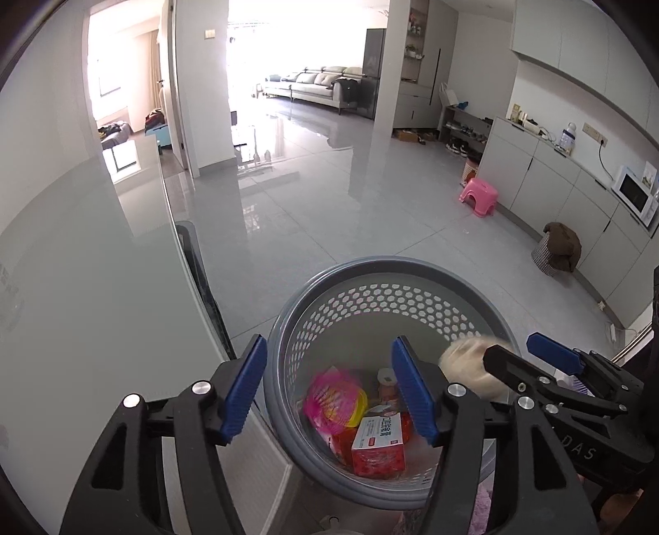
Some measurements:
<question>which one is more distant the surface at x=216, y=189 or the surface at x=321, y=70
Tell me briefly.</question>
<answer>It would be the surface at x=321, y=70.</answer>
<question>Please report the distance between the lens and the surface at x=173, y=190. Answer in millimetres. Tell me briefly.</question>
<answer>1793 millimetres or so.</answer>
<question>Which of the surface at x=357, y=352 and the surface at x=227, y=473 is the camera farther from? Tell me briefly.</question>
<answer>The surface at x=357, y=352 is deeper.</answer>
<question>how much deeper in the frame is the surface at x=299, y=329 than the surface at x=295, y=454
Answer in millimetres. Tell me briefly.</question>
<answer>Close to 100 millimetres.</answer>
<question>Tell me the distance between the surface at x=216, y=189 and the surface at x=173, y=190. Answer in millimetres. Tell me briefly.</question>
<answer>Close to 440 millimetres.</answer>
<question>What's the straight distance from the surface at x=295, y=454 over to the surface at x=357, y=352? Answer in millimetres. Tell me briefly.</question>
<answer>I get 250 millimetres.</answer>
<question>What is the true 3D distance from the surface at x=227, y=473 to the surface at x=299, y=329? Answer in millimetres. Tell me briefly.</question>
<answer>Looks like 154 millimetres.</answer>
